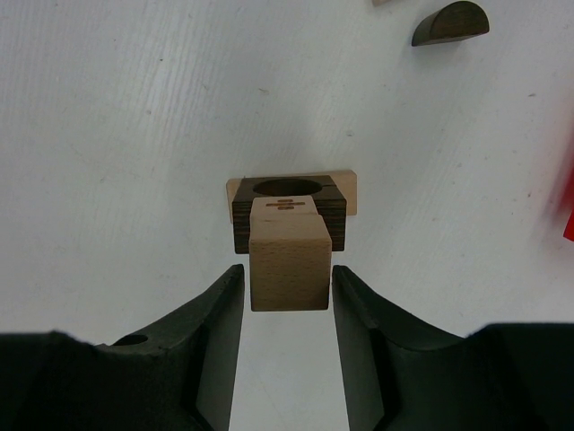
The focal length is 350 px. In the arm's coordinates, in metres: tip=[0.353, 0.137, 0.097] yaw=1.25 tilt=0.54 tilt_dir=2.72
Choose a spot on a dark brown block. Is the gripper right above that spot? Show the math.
Dark brown block: pixel (329, 201)
Spot straight below the gripper: (290, 263)
Offset right in the image ≈ 0.022 m
Offset up in the image ≈ 0.016 m
Image right, in the arm's axes = (cos(yaw), sin(yaw)) = (cos(1.25), sin(1.25)) = (0.315, 0.949)
Image up, in the arm's axes = (-sin(yaw), cos(yaw)) = (-0.949, 0.315)
Move = offset right * image right + offset up * image up = 0.022 * (0.315, 0.949) + 0.016 * (-0.949, 0.315) = (-0.008, 0.026) m
Goal = tip + move = (0.353, 0.137) + (-0.008, 0.026) = (0.345, 0.163) m
Distance to move = sqrt((-0.008)^2 + 0.026^2) = 0.027 m
Lined up (within 0.02 m)? 0.027 >= 0.02, so no
